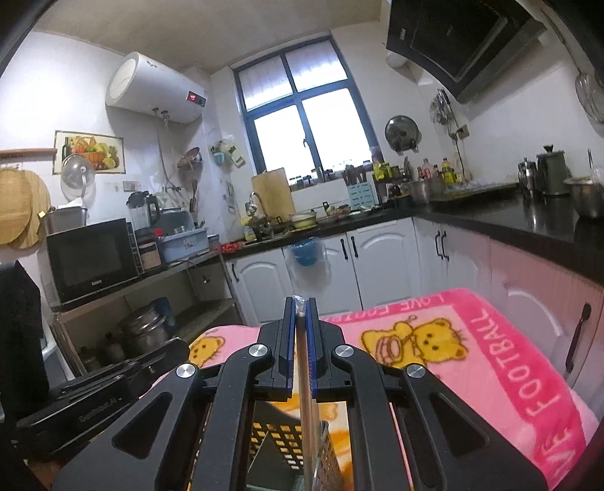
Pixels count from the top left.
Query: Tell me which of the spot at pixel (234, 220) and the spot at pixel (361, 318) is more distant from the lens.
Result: spot at pixel (234, 220)
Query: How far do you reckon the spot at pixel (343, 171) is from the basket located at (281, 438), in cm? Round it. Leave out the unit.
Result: 190
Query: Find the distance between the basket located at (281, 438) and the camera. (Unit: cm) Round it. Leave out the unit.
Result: 17
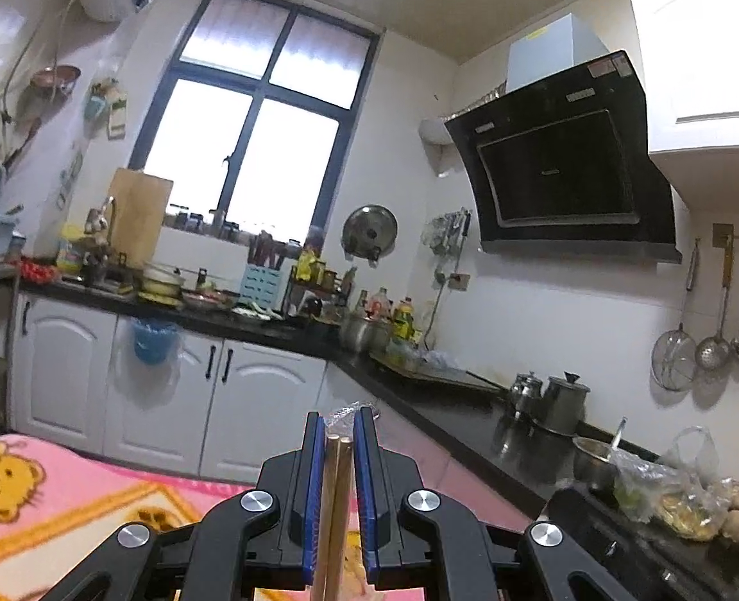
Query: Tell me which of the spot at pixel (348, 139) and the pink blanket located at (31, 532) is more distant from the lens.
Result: spot at pixel (348, 139)
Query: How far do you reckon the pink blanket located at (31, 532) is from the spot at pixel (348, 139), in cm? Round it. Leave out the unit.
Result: 221
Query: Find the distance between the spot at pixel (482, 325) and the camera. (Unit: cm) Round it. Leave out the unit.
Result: 161
